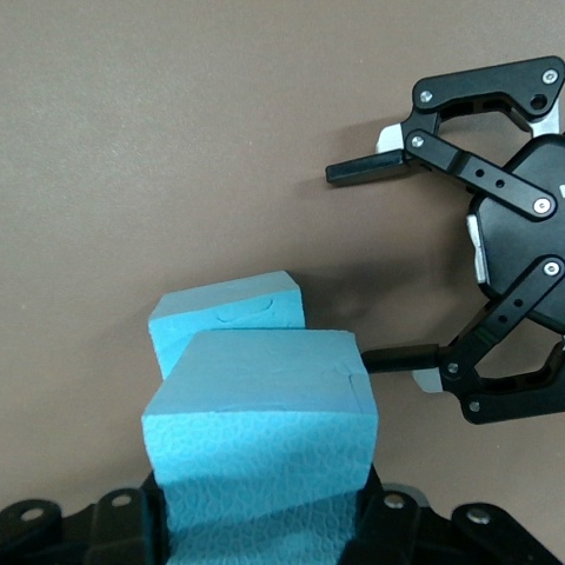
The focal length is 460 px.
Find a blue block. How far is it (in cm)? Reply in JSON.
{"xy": [264, 300], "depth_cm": 18.1}
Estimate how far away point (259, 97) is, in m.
0.22
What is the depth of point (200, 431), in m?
0.11
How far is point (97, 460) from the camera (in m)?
0.24
